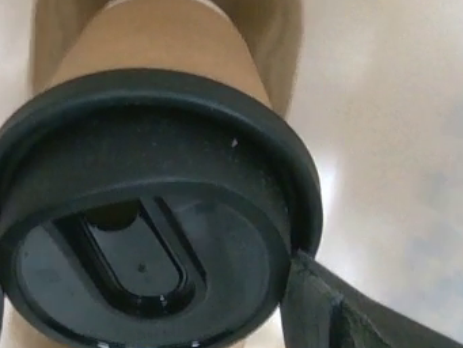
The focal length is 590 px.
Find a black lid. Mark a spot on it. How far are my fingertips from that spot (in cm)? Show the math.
Where the fingertips would meet: pixel (143, 262), depth ~ 15.0 cm
Black lid: pixel (112, 188), depth ~ 12.4 cm
Forward = object depth - fingertip depth = 12.4 - 15.0 = -2.6 cm
Right of the fingertips ~ -0.6 cm
Down from the fingertips ~ -1.8 cm
Distance = sqrt(forward**2 + right**2 + down**2) = sqrt((-2.6)**2 + (-0.6)**2 + (-1.8)**2) = 3.2 cm
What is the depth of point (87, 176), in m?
0.128
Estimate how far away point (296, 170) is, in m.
0.140
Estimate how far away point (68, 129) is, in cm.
13.9
